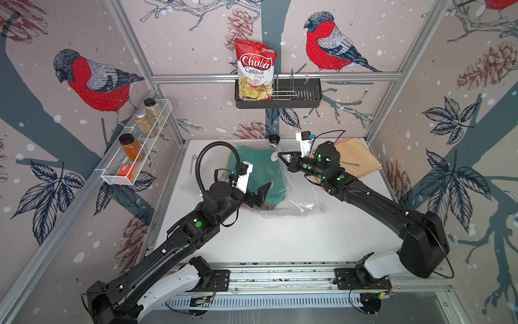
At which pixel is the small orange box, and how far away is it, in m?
(126, 170), 0.685 m
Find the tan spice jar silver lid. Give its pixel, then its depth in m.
(145, 125), 0.767 m
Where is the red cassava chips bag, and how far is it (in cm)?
(255, 60), 78.6 cm
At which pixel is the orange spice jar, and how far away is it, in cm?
(131, 146), 67.4 cm
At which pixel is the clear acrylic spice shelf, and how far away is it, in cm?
(123, 165), 69.2 cm
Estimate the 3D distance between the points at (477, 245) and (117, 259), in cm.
125.9
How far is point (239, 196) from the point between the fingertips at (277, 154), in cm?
24.8
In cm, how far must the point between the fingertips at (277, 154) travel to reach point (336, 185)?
25.6
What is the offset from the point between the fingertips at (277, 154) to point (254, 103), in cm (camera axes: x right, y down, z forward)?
-9.8, -23.9, 16.2
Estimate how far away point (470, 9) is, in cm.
64.7
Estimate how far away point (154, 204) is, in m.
0.999
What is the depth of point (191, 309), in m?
0.697
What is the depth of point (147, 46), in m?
0.865
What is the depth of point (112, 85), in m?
0.748
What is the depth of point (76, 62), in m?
0.602
